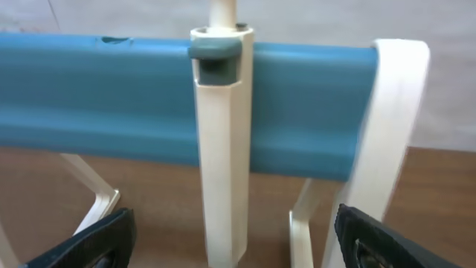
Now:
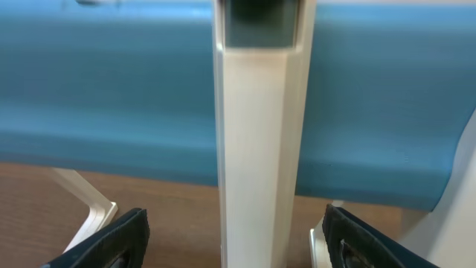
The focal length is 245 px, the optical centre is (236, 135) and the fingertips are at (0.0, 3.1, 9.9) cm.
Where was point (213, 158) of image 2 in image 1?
[195, 147]
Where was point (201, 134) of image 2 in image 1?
[185, 130]
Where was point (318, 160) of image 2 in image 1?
[271, 148]
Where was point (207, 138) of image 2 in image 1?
[189, 132]
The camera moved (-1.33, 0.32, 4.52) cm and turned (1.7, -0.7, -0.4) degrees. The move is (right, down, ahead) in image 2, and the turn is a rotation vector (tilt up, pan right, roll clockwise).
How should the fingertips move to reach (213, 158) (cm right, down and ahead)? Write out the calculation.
Same point in image 1: (195, 147)
Lens distortion: small
With the camera's turn undone = (195, 147) rotated by (-1.7, 0.7, 0.4) degrees = (198, 154)
Disparity in x = 198 - 213 = -15 px
Pixels from centre = 198 - 236 = -38 px
Depth = (focal length × move right - pixels from centre × move ahead) / disparity = (245 × (-1.33) - (-38) × 4.52) / (-15) = (-325.85 - (-171.76)) / (-15) = -154.09 / (-15) = 10.3 cm
Right of the camera = (x - centre x) × depth / focal length = (213 - 236) × 10.3 / 245 = -1.0 cm
Down from the camera = (y - centre y) × depth / focal length = (158 - 135) × 10.3 / 245 = 1.0 cm
From the fingertips = (right, down, depth) - fingertips = (-1.0, 1.0, 10.3) - (0.0, 3.1, 9.9) = (-1.0, -2.1, 0.4) cm
Would closing now pinch that exact spot? maybe
